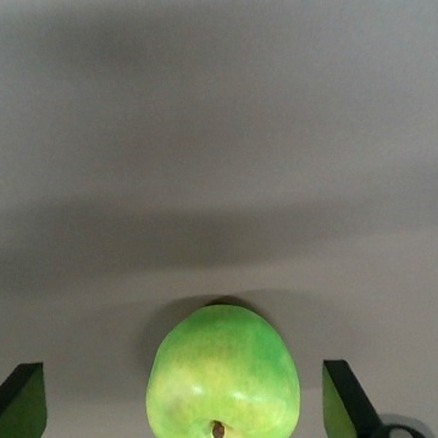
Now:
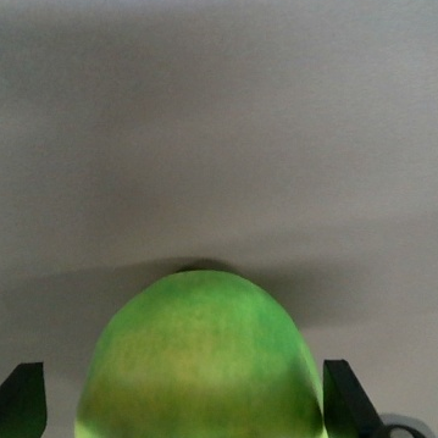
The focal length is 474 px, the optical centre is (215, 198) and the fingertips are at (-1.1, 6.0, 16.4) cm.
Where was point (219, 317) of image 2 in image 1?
[231, 338]
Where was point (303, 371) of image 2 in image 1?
[282, 370]
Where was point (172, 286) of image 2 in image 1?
[204, 316]
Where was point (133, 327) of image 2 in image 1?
[181, 343]
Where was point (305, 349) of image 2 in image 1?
[287, 358]
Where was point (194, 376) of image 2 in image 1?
[216, 372]
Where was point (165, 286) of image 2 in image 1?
[199, 316]
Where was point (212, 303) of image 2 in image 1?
[228, 329]
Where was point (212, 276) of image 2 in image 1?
[230, 309]
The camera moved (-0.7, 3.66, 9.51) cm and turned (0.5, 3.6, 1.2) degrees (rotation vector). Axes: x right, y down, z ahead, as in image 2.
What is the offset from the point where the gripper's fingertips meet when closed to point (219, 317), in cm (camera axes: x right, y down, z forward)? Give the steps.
Same point in image 1: (231, 338)
Lens distortion: small
Corrected for the turn = (231, 338) rotated by (-0.5, -3.6, -1.2) degrees = (204, 342)
Parallax in y = 342 - 317 = 25 px
Pixels from centre = 342 - 198 = 144 px
Depth = (focal length * move down - pixels from centre * move ahead) / parallax = (474 * 3.66 - 144 * 9.51) / 25 = (1734.84 - 1369.44) / 25 = 365.4 / 25 = 14.6 cm
Right of the camera = (x - centre x) * depth / focal length = (219 - 215) * 14.6 / 474 = 0.1 cm
Down from the camera = (y - centre y) * depth / focal length = (317 - 198) * 14.6 / 474 = 3.7 cm
From the fingertips = (right, down, depth) - fingertips = (0.1, 3.7, 14.6) - (-1.1, 6.0, 16.4) = (1.2, -2.3, -1.8) cm
Would the fingertips close on that exact spot? no
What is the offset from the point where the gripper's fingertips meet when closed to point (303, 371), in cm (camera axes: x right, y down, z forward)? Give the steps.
Same point in image 1: (282, 370)
Lens distortion: small
Corrected for the turn = (282, 370) rotated by (-0.5, -3.6, -1.2) degrees = (256, 372)
Parallax in x = 256 - 303 = -47 px
Pixels from centre = 256 - 215 = 41 px
Depth = (focal length * move right - pixels from centre * move ahead) / parallax = (474 * (-0.7) - 41 * 9.51) / (-47) = (-331.8 - 389.91) / (-47) = -721.71 / (-47) = 15.4 cm
Right of the camera = (x - centre x) * depth / focal length = (303 - 215) * 15.4 / 474 = 2.9 cm
Down from the camera = (y - centre y) * depth / focal length = (371 - 198) * 15.4 / 474 = 5.6 cm
From the fingertips = (right, down, depth) - fingertips = (2.9, 5.6, 15.4) - (-1.1, 6.0, 16.4) = (4.0, -0.4, -1.0) cm
Would the fingertips close on that exact spot? maybe
